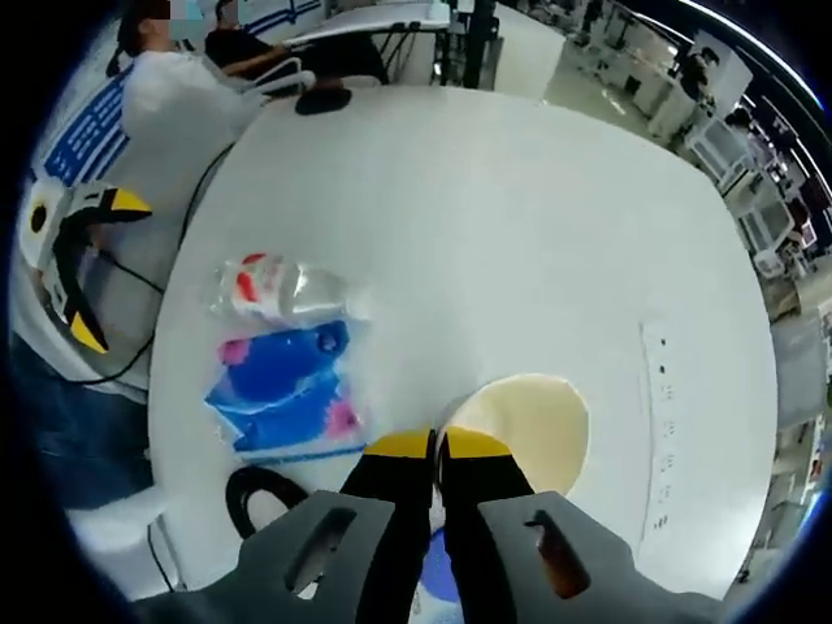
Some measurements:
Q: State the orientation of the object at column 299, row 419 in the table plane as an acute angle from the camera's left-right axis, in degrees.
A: 23 degrees.
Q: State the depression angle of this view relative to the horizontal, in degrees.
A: 70 degrees.
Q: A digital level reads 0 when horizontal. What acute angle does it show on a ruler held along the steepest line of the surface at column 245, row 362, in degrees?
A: 5 degrees.
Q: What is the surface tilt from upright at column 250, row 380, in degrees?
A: 58 degrees.
